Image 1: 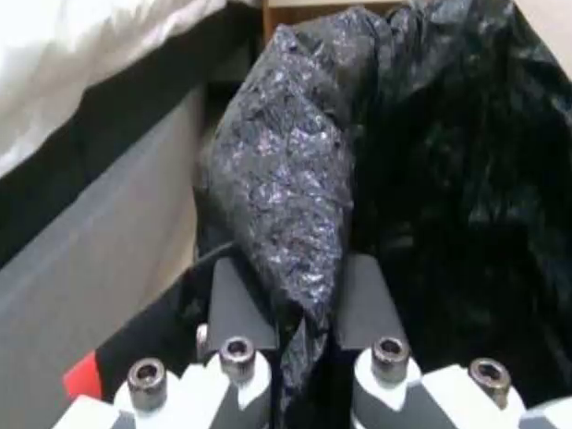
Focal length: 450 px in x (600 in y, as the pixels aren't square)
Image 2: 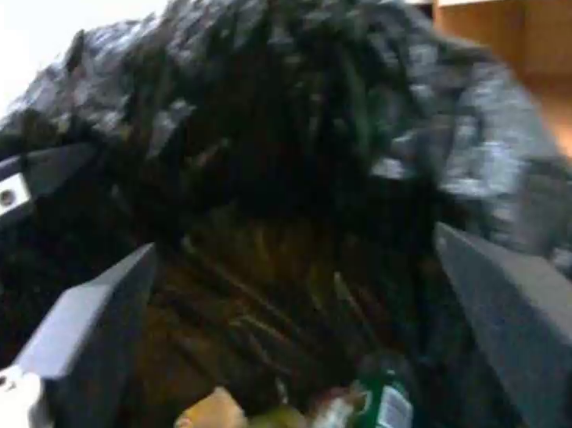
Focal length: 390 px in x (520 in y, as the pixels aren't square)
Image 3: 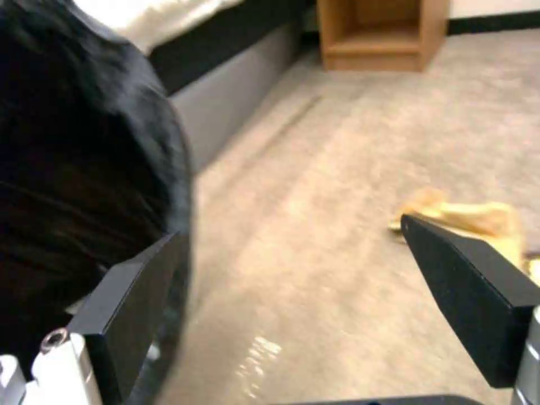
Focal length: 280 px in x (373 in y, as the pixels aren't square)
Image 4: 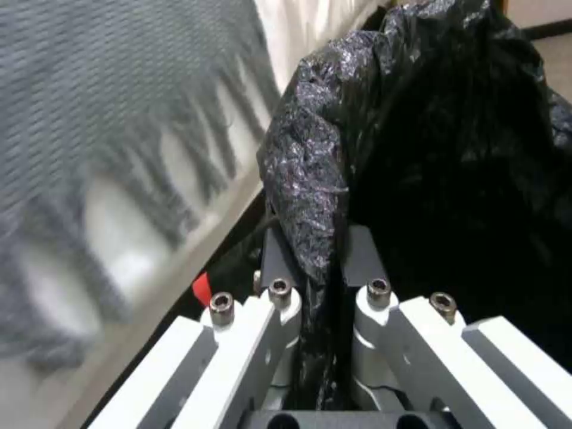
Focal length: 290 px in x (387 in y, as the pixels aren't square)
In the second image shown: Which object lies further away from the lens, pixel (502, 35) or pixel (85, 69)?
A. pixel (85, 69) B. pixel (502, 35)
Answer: B
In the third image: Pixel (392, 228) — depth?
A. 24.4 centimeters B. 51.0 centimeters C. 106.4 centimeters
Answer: B
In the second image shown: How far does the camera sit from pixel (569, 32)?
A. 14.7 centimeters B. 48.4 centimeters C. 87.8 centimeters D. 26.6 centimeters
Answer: C
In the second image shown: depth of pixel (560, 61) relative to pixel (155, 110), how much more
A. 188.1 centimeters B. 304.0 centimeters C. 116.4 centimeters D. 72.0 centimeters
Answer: D
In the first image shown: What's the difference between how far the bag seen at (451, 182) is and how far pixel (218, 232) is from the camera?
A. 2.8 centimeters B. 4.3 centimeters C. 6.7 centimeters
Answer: C
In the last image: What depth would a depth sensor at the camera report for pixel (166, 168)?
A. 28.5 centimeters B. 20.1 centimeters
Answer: A
